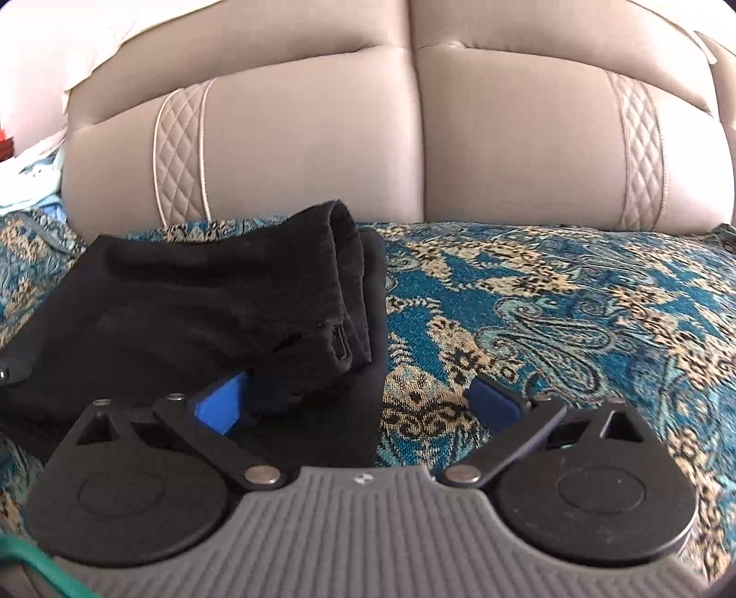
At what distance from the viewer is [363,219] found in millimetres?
442

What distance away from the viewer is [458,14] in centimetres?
36.3

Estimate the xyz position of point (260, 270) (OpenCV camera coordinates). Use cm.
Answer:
(-6.7, -1.6, 20.7)

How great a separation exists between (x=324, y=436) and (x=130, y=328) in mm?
160

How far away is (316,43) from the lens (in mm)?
393

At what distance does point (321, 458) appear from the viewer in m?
0.114

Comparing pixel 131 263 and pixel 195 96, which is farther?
pixel 195 96

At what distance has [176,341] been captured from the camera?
0.164 metres

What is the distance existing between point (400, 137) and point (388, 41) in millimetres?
164

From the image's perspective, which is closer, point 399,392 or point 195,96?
point 399,392

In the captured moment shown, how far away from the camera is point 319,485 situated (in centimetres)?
5.4

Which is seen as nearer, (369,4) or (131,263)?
(131,263)

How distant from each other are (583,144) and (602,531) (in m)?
0.478

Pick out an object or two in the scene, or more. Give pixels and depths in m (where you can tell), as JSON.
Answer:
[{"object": "paisley cover", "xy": [575, 322], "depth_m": 0.190}, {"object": "pants", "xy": [207, 299]}]

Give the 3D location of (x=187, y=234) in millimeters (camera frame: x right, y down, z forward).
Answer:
(-244, -83, 416)

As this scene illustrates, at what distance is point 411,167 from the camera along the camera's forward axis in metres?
0.422

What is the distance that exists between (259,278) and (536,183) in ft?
1.216

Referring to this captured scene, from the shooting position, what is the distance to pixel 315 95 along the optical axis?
0.392 meters
